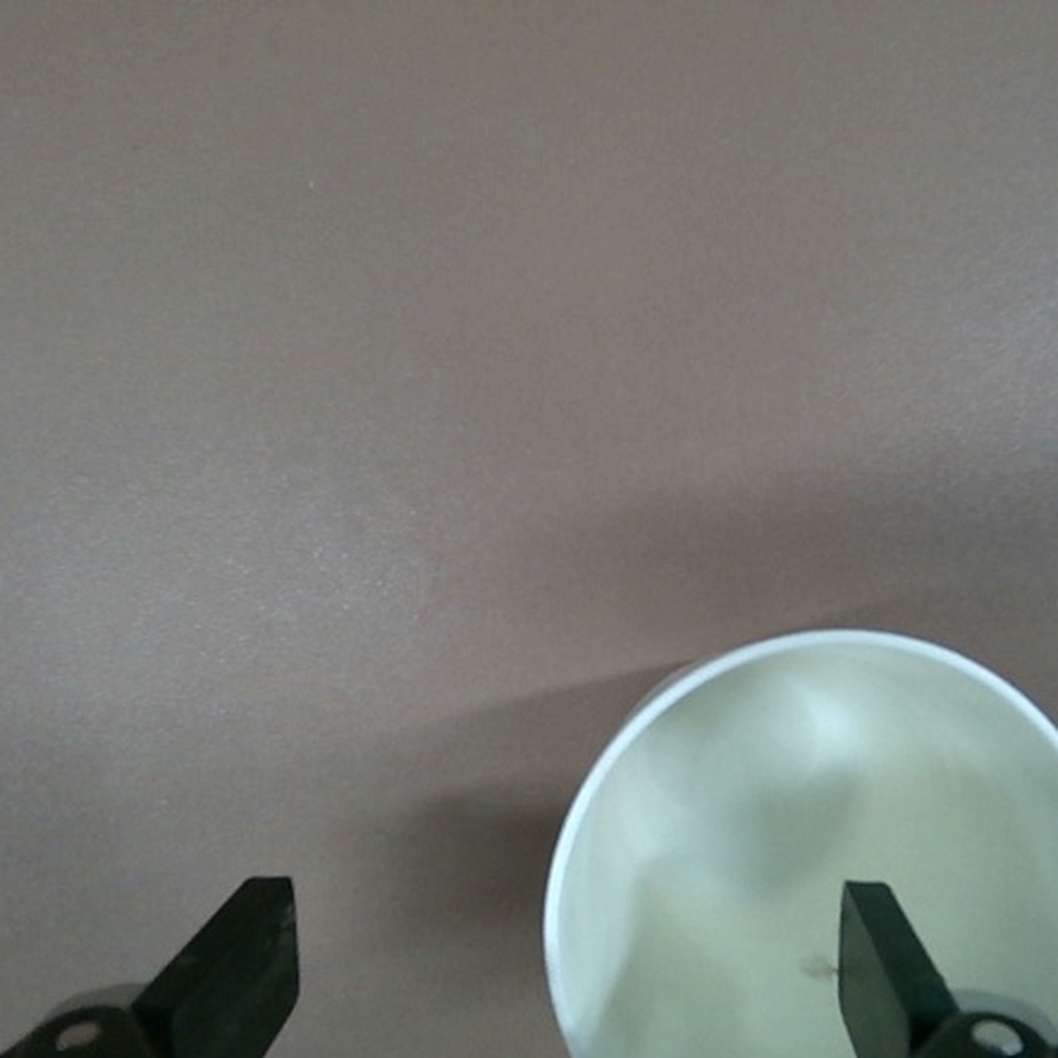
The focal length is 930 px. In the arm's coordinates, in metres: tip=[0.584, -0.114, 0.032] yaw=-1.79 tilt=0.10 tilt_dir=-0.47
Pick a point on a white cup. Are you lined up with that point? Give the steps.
White cup: pixel (806, 763)
Where the gripper would land: (568, 933)
Gap right in the image ≈ 0.050 m
Gap up in the image ≈ 0.022 m
Image right, in the arm's axes = (cos(yaw), sin(yaw)) = (cos(-1.79), sin(-1.79)) = (-0.217, -0.976)
Image up, in the arm's axes = (-sin(yaw), cos(yaw)) = (0.976, -0.217)
Move = gap right · image right + gap up · image up = 0.050 · (-0.217, -0.976) + 0.022 · (0.976, -0.217) = (0.011, -0.054) m
Target = tip + move = (0.584, -0.114) + (0.011, -0.054) = (0.595, -0.168) m
Distance to move = √(0.011² + (-0.054)²) = 0.055 m
Lined up (within 0.02 m)? 0.055 ≥ 0.02, so no
